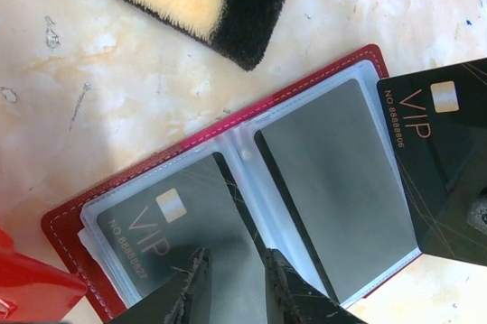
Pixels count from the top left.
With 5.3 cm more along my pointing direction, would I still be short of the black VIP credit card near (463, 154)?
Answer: no
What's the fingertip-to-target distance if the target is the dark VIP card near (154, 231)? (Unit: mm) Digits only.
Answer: 33
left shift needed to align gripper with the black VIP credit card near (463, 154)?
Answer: no
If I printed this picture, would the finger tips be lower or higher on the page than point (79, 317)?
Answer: higher
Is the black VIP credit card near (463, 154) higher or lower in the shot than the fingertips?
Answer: higher
